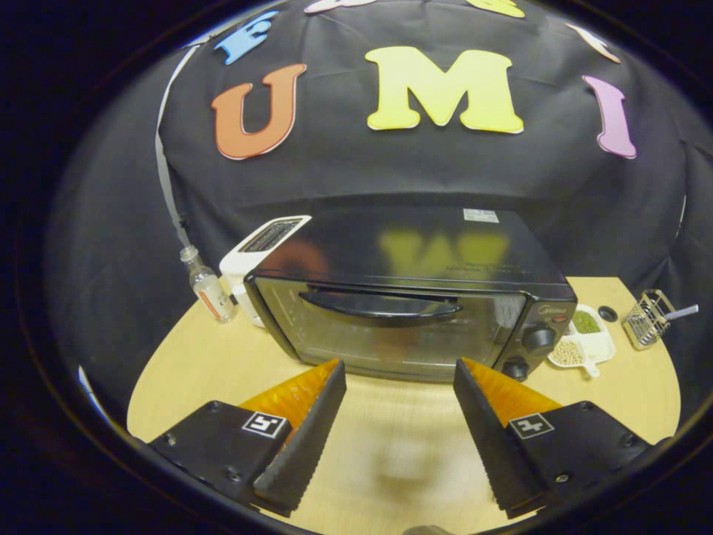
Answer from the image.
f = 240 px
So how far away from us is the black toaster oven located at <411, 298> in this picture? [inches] 7.3 in from the camera.
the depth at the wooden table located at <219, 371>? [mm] 347 mm from the camera.
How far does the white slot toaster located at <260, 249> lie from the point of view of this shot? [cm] It's 39.7 cm away.
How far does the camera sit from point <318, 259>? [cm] Looks like 24.9 cm.
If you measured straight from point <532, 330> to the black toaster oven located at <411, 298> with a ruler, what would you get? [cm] Looks like 12.3 cm.
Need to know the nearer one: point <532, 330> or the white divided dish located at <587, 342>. It looks like point <532, 330> is nearer.
